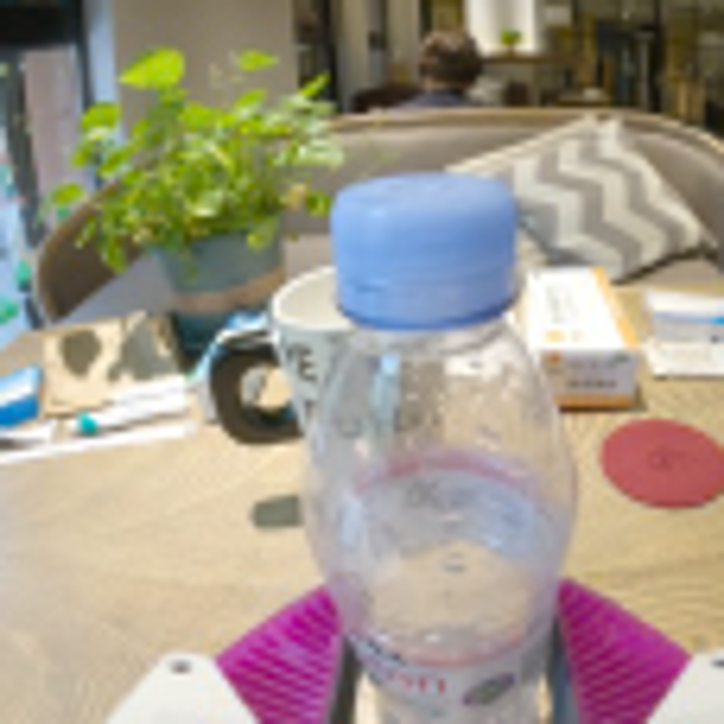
Q1. Now determine: the potted green plant near 193,181 or the spot at 593,53, which is farther from the camera?
A1. The spot at 593,53

Q2. Now determine: the striped cushion near 587,193 or the round wooden table near 123,581, which is farther from the camera?
A2. The striped cushion

Q3. Now determine: the spot at 149,168 or the dark red coaster near 670,466, which is farther from the camera?
A3. The spot at 149,168

Q4. Now determine: the spot at 638,28 or the light blue cap near 428,250, which is farther from the camera?
A4. The spot at 638,28

Q5. Now determine: the spot at 473,612 or the spot at 720,498, which is farther from the camera?
A5. The spot at 720,498

Q6. distance from camera to the spot at 403,365? Roughly is fine.
A6. 8 cm

Q7. Tell me how far into the scene the spot at 517,504 sits, measured from the camera. Roughly is fine.
A7. 8 cm

Q8. distance from the round wooden table near 123,581 to the potted green plant near 193,181? Roughly is fine.
A8. 33 cm

